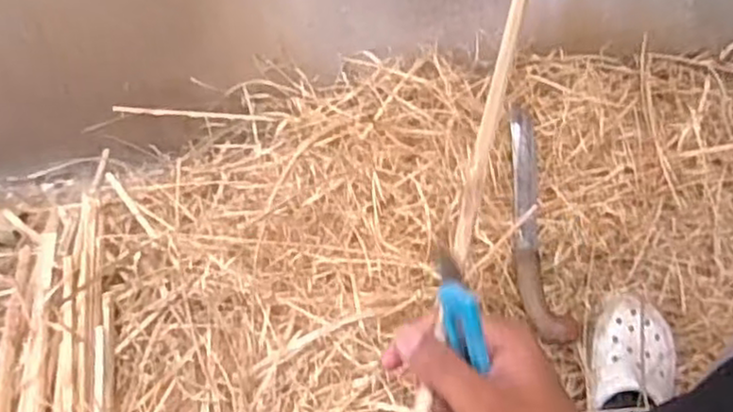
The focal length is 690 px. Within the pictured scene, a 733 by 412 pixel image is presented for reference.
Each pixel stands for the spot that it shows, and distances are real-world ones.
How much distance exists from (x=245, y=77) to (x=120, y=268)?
343 millimetres

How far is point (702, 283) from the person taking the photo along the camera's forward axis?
931 mm

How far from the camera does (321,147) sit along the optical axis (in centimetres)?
100.7

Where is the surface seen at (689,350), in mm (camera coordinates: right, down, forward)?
(422, 189, 902)

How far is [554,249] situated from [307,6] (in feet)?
1.609

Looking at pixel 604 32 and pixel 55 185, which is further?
pixel 55 185

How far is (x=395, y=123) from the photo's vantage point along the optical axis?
1024 mm

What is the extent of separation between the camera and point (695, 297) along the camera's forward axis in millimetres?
920

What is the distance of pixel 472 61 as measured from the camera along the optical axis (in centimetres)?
105.7

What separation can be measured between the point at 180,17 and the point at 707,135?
0.819 metres

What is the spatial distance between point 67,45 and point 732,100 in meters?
1.037

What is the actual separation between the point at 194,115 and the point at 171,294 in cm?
30.5

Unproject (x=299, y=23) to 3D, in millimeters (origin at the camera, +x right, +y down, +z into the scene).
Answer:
(-98, -270, 1019)

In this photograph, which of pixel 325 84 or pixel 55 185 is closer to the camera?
pixel 325 84

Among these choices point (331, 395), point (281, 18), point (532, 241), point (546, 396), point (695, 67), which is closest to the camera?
point (546, 396)

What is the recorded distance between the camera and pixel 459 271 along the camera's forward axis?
86.6 centimetres

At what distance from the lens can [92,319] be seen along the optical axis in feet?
3.109

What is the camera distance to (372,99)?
1048 millimetres

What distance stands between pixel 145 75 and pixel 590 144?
68.7cm

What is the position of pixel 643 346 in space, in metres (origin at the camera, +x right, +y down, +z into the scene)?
(0.341, 0.173, 0.849)

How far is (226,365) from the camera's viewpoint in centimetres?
92.8

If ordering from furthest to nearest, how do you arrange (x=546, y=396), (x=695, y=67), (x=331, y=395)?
1. (x=695, y=67)
2. (x=331, y=395)
3. (x=546, y=396)

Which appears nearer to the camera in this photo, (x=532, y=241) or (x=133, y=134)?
(x=532, y=241)
